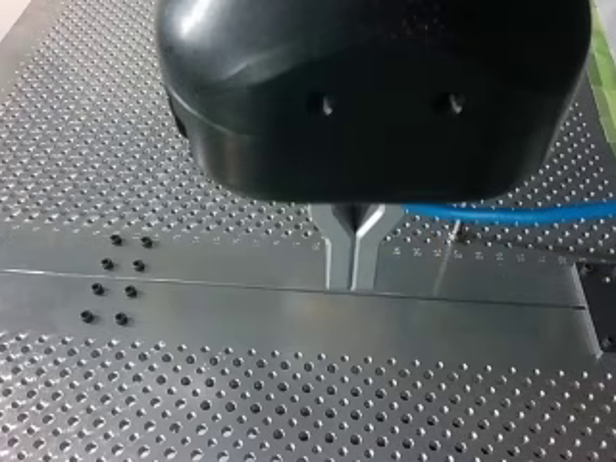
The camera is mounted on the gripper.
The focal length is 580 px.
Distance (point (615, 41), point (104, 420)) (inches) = 32
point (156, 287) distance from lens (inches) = 21
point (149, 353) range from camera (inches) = 19
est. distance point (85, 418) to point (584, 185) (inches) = 21
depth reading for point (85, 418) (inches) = 18
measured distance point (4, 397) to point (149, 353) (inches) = 5
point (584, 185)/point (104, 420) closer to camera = point (104, 420)
